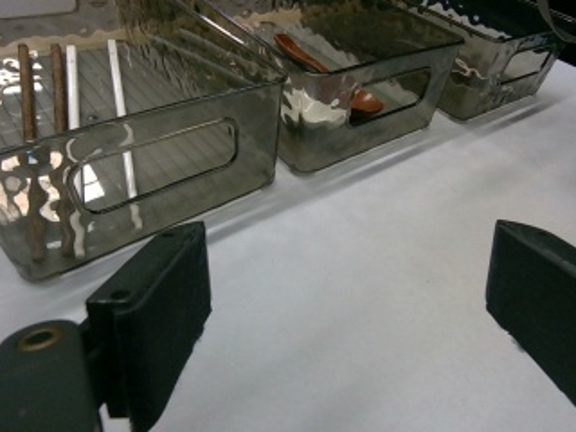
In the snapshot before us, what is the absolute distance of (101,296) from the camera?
0.068m

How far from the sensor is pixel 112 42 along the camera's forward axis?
38.7 cm

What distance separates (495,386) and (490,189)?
157 mm

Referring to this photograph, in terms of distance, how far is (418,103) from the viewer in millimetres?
301

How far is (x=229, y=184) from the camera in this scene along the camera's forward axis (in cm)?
23.8

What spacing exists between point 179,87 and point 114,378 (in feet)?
1.023

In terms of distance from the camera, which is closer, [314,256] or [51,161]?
[51,161]

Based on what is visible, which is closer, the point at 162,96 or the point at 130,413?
the point at 130,413

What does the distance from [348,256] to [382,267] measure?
21 mm

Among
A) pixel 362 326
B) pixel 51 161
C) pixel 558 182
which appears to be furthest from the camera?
pixel 558 182

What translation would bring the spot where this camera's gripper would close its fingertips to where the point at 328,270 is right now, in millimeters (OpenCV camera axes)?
(5, 23, 107)

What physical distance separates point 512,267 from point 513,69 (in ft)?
1.089

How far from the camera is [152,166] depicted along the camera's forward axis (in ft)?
0.874

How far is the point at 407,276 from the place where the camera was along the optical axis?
221mm

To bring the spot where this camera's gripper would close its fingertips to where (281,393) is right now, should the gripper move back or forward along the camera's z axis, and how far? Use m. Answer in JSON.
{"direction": "forward", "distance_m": 0.058}

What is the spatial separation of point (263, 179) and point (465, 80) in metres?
0.209

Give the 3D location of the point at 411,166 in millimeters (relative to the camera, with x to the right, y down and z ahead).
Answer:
(96, -38, 297)

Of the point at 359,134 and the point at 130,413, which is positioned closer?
the point at 130,413

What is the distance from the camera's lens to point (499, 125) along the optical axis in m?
0.357

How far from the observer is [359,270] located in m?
0.221

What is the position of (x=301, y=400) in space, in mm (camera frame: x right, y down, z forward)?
(6, 80, 169)

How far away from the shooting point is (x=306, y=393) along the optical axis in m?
0.171

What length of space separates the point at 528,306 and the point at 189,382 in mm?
141

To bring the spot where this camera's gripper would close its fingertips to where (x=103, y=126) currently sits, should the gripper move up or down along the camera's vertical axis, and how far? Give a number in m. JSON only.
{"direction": "up", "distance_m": 0.044}

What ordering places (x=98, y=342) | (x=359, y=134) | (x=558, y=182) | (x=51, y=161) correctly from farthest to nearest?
1. (x=558, y=182)
2. (x=359, y=134)
3. (x=51, y=161)
4. (x=98, y=342)

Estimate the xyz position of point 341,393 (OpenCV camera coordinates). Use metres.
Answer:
(0.024, 0.079, 0.172)

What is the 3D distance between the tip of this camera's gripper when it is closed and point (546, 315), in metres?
0.052
